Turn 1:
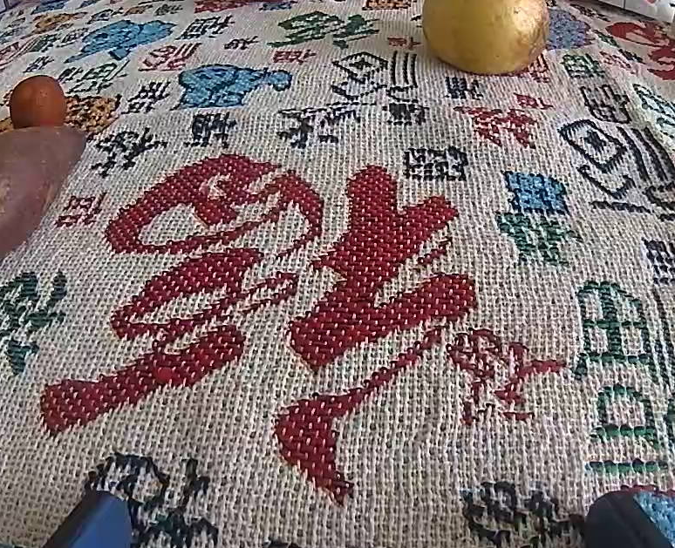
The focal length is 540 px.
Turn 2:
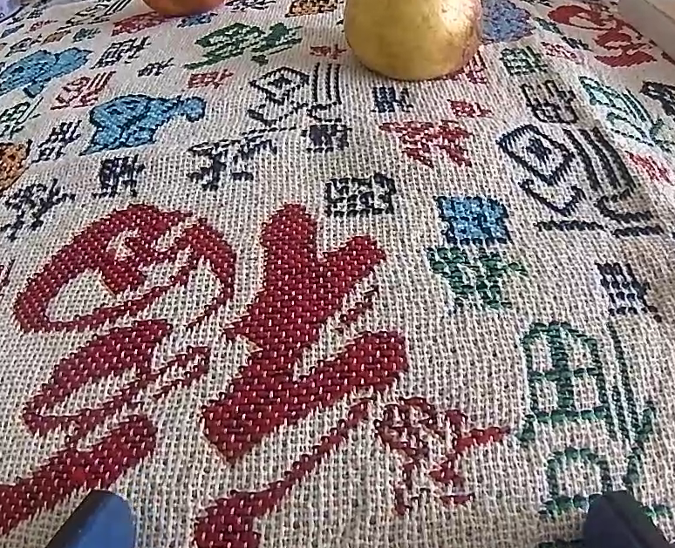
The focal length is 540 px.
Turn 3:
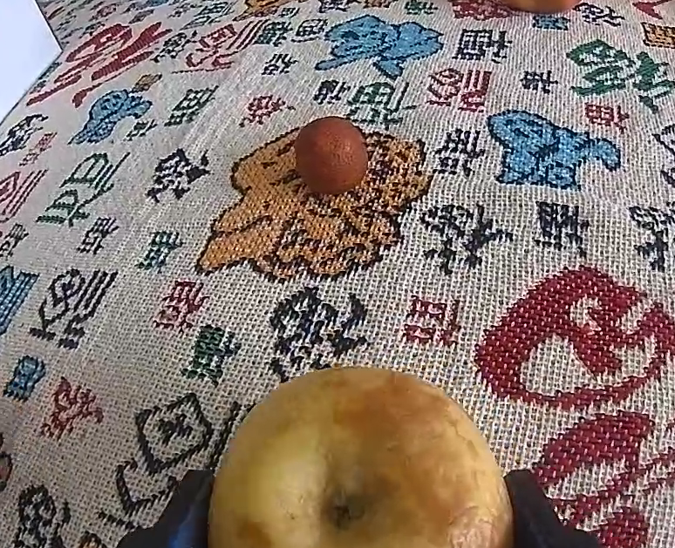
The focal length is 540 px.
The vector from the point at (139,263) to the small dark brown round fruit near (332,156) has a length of 10 cm.
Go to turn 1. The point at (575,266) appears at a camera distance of 16 cm.
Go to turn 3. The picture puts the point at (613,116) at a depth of 23 cm.
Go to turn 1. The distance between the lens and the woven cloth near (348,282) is 15 cm.
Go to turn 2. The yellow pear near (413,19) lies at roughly 21 cm from the camera.
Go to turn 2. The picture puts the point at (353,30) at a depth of 23 cm.
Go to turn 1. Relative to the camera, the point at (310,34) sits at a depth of 29 cm.
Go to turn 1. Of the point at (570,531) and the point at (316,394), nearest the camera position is the point at (570,531).
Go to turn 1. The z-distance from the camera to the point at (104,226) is 18 cm.
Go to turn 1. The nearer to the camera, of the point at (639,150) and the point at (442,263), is the point at (442,263).
